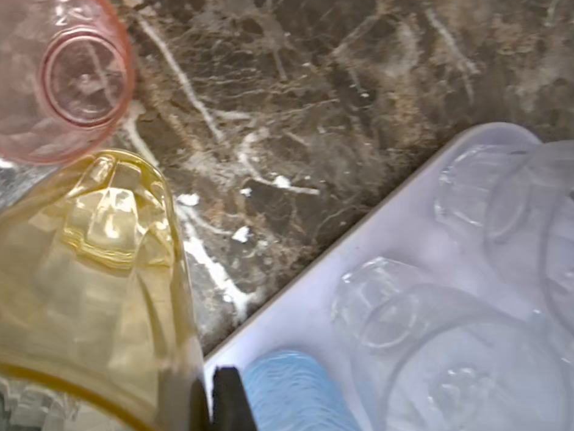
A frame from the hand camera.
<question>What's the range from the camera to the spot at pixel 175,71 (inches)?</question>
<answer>The camera is 8.9 in from the spot at pixel 175,71.</answer>
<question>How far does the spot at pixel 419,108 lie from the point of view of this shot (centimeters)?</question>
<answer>The spot at pixel 419,108 sits about 26.7 cm away.</answer>
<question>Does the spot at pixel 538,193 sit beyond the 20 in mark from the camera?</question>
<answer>No.</answer>
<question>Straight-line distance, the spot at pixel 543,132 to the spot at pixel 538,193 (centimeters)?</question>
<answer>It comes to 11.0 cm.</answer>
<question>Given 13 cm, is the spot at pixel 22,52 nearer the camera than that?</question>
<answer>No.</answer>
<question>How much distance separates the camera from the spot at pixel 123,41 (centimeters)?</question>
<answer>Roughly 21.5 cm from the viewpoint.</answer>
